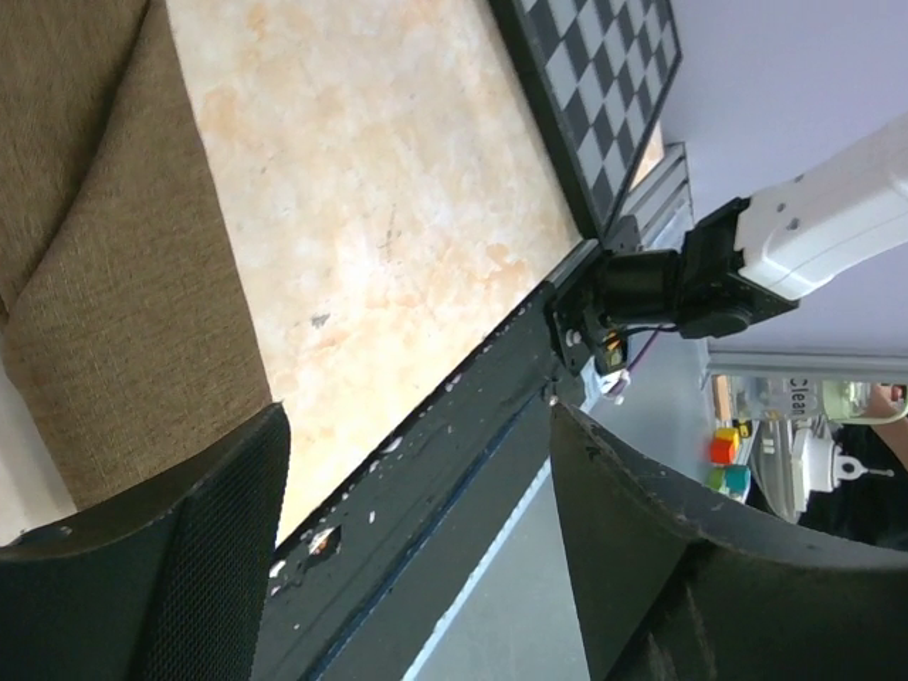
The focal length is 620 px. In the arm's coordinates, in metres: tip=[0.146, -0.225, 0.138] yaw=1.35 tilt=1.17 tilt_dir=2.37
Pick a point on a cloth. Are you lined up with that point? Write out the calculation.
Cloth: at (40, 78)
Spot straight below the gripper: (191, 402)
Error right in the picture ≈ -0.051 m
Error up in the picture ≈ 0.096 m
Picture right, in the arm's axes = (cos(yaw), sin(yaw)) = (cos(1.35), sin(1.35)) = (0.219, 0.976)
Picture up, in the arm's axes = (-sin(yaw), cos(yaw)) = (-0.976, 0.219)
Move = error right × picture right + error up × picture up = -0.051 × (0.219, 0.976) + 0.096 × (-0.976, 0.219) = (-0.105, -0.029) m
Target = tip + move = (0.146, -0.225) + (-0.105, -0.029) = (0.041, -0.254) m
Length of the move = √((-0.105)² + (-0.029)²) = 0.109 m
Lined up (within 0.02 m)? 0.109 ≥ 0.02, so no
